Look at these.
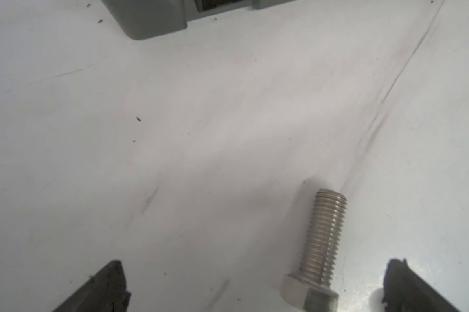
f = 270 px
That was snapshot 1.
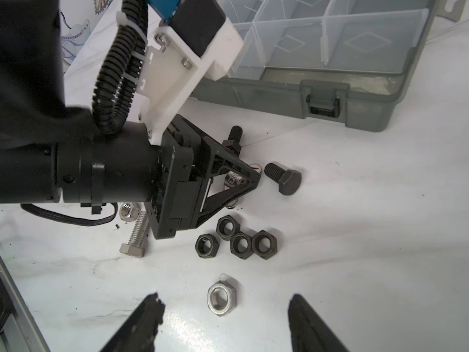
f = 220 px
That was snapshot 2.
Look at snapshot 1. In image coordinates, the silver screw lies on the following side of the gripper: right.
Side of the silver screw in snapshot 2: left.
